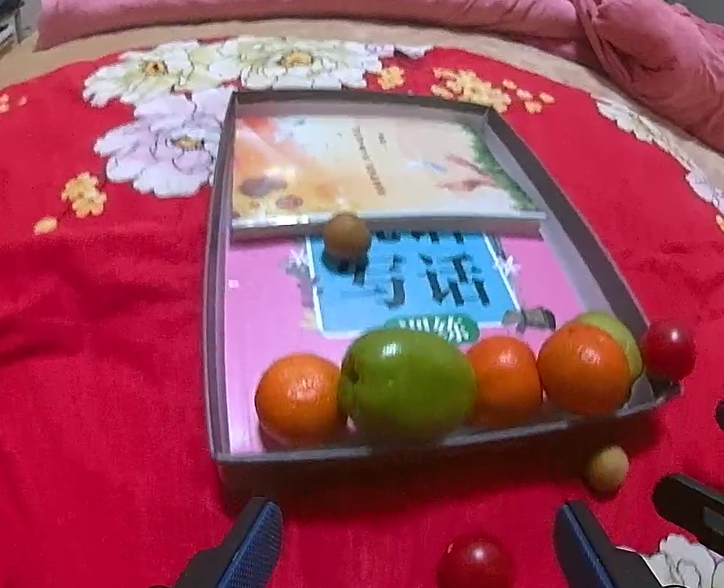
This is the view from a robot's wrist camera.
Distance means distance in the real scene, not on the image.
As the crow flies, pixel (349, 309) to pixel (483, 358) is 3.1 in.
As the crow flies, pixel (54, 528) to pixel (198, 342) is 4.3 in.
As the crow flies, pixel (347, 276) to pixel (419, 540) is 5.5 in.
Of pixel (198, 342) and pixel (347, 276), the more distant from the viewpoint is pixel (347, 276).
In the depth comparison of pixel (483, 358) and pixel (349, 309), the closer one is pixel (483, 358).
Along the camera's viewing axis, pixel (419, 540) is 6.5 in out.
